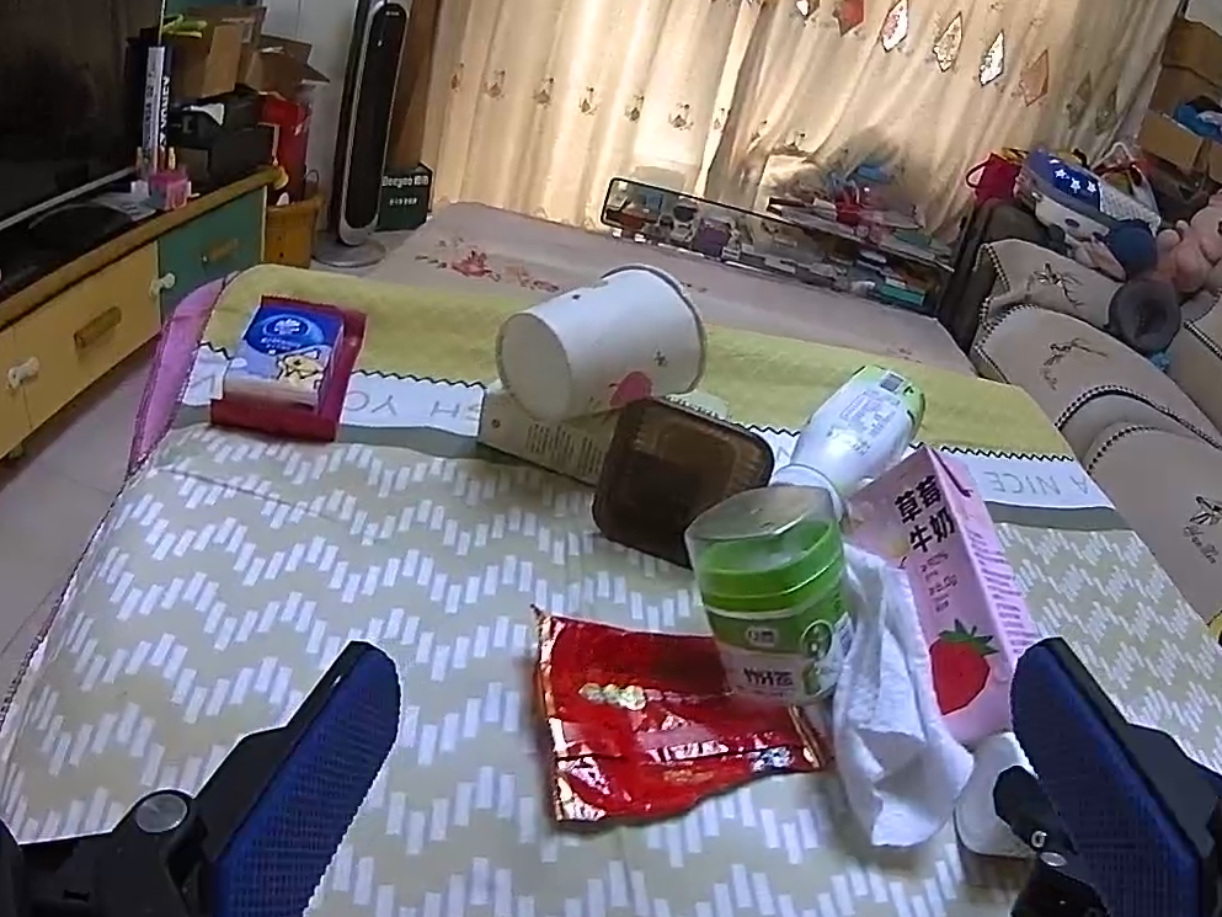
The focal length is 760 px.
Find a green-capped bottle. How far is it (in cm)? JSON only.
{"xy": [858, 422], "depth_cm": 41.1}
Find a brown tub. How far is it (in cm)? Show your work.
Pixel: (677, 484)
Opposite edges: (653, 555), (705, 414)
Apparent span = sqrt((705 - 653)**2 + (555 - 414)**2) = 150 px
True span ~ 7.1 cm
Depth = focal length * true span / apparent span = 760 * 7.1 / 150 = 36.0 cm
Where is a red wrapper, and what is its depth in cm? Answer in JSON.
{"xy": [666, 730], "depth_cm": 26.2}
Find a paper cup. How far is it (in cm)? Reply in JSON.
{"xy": [604, 350], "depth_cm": 34.3}
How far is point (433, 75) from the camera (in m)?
2.569
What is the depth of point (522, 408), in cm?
36.3
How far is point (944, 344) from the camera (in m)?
2.453
